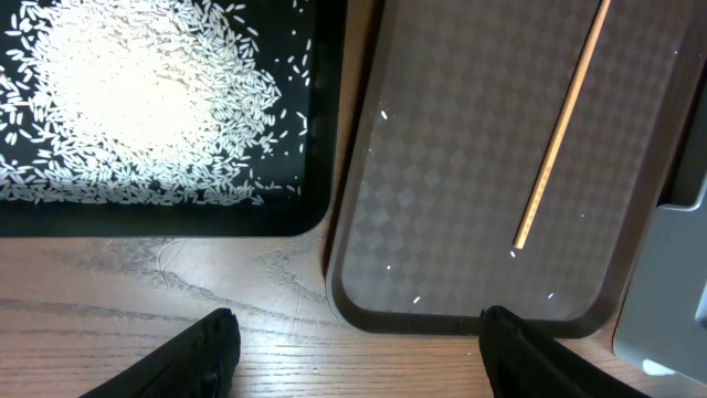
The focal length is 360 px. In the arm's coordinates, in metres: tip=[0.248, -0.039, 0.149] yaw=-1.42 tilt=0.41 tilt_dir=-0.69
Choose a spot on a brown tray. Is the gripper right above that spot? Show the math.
Brown tray: pixel (475, 62)
Going straight down, the gripper lands at: (284, 212)
Error right in the image: about 0.140 m
Error up in the image: about 0.102 m
Image right, in the arm's axes = (cos(yaw), sin(yaw)) = (cos(-1.42), sin(-1.42)) = (0.150, -0.989)
Image up, in the arm's axes = (-sin(yaw), cos(yaw)) = (0.989, 0.150)
Move = error right * image right + error up * image up = 0.140 * (0.150, -0.989) + 0.102 * (0.989, 0.150) = (0.122, -0.123) m
New position = tip + move = (0.248, -0.039) + (0.122, -0.123) = (0.370, -0.162) m
Distance to move = sqrt(0.122^2 + (-0.123)^2) = 0.173 m
Lined up (within 0.02 m)? 0.173 >= 0.02, so no
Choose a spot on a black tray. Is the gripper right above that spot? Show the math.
Black tray: pixel (291, 213)
Going straight down, the gripper lands at: (284, 212)
Error right in the image: about 0.005 m
Error up in the image: about -0.002 m
Image right, in the arm's axes = (cos(yaw), sin(yaw)) = (cos(-1.42), sin(-1.42)) = (0.150, -0.989)
Image up, in the arm's axes = (-sin(yaw), cos(yaw)) = (0.989, 0.150)
Move = error right * image right + error up * image up = 0.005 * (0.150, -0.989) + (-0.002) * (0.989, 0.150) = (-0.001, -0.005) m
New position = tip + move = (0.248, -0.039) + (-0.001, -0.005) = (0.247, -0.044) m
Distance to move = sqrt((-0.001)^2 + (-0.005)^2) = 0.005 m
Lined up (within 0.02 m)? 0.005 < 0.02, so yes
